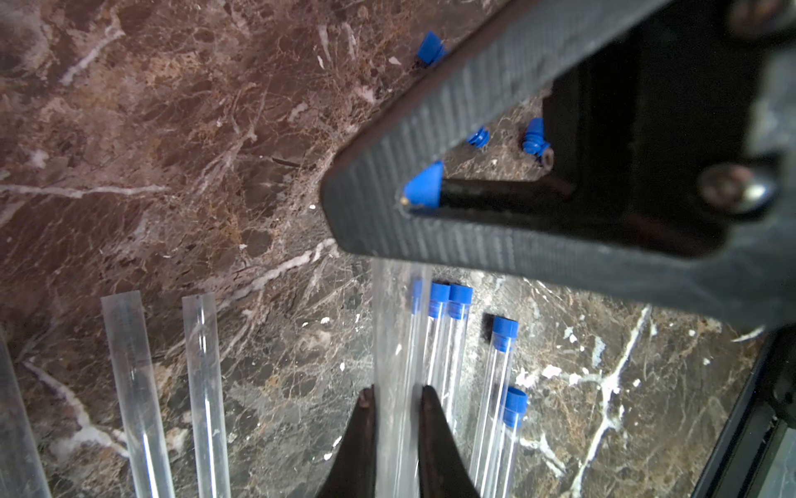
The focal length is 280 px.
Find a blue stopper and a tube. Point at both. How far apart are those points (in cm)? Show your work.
Blue stopper: at (515, 403), depth ≈ 18.2 cm
Tube: at (122, 310), depth ≈ 15.2 cm
Difference across the image ≈ 23.7 cm
Depth difference = 18.2 − 15.2 = 3.0 cm
Total distance = √(difference across the image² + depth difference²) = √(23.7² + 3.0²) = 23.9 cm
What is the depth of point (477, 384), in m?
0.190
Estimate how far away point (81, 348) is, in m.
0.148
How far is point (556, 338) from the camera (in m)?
0.202
